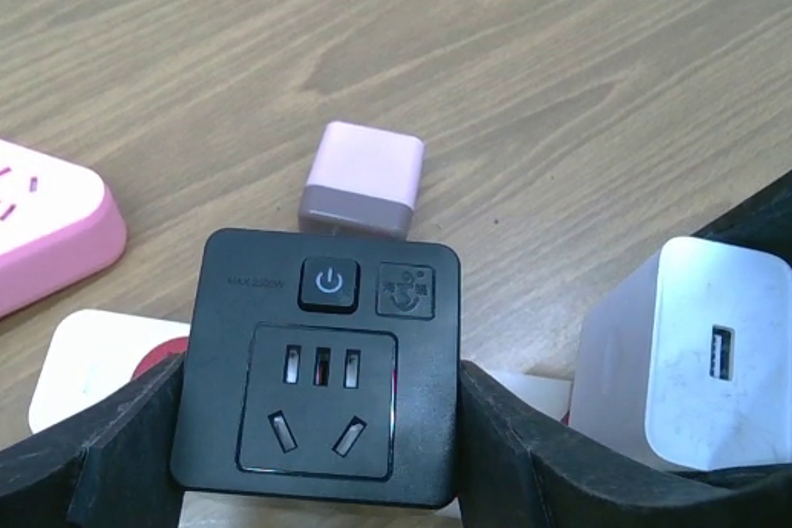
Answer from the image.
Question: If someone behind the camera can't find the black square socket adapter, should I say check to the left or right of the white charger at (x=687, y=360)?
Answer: left

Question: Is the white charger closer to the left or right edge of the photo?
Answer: right

